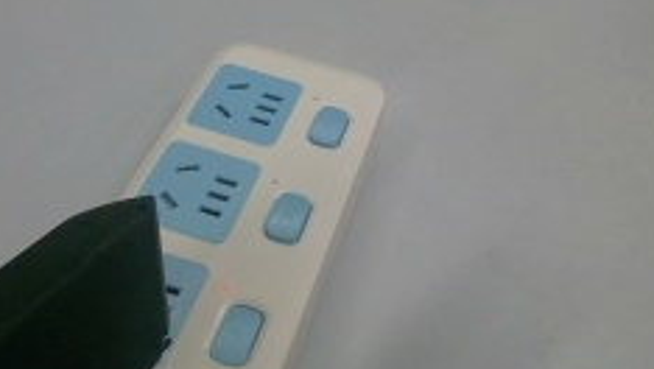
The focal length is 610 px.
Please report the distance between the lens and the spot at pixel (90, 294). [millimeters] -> 75 millimeters
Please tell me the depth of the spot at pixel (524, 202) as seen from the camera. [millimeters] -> 247 millimeters
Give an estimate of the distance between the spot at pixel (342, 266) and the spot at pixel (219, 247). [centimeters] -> 5.1 centimeters
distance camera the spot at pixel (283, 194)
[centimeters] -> 20.8 centimeters
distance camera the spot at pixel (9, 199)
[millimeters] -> 240 millimeters
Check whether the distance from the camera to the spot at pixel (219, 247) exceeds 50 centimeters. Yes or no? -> no
